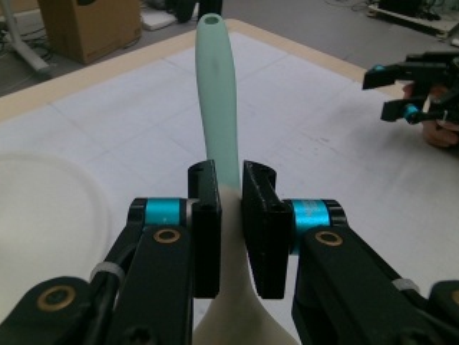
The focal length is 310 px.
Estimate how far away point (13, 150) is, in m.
0.341
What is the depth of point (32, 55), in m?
1.721
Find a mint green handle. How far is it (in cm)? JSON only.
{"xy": [215, 68], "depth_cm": 13.8}
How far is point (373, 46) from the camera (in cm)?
231.4
